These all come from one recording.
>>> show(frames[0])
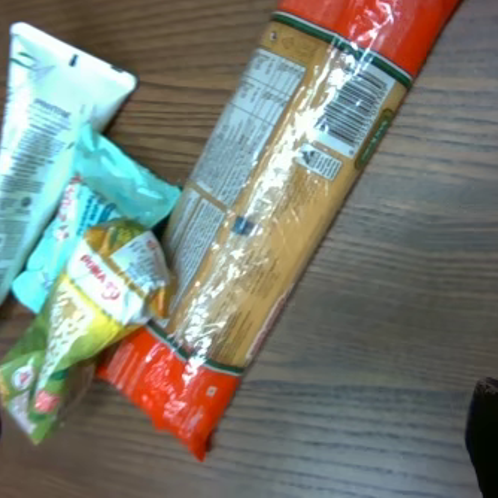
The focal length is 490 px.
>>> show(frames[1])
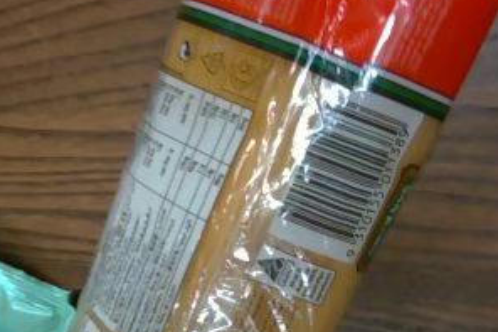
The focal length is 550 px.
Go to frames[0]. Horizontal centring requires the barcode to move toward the left.
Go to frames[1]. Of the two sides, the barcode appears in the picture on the right.
